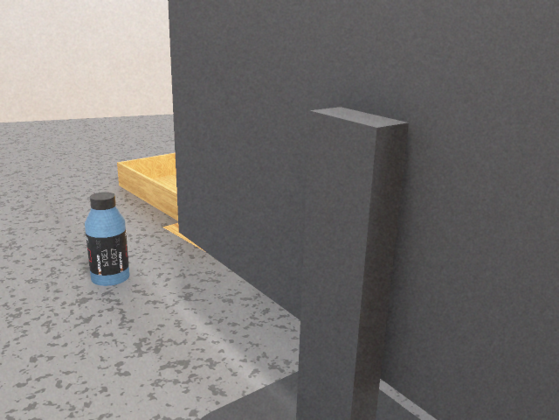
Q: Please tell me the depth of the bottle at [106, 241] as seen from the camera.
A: The distance from the camera to the bottle at [106, 241] comes out to 65.9 centimetres.
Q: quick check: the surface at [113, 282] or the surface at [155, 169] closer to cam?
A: Between the surface at [113, 282] and the surface at [155, 169], the one closer to the camera is the surface at [113, 282].
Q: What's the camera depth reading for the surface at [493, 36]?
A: The surface at [493, 36] appears at a camera distance of 24.6 centimetres.
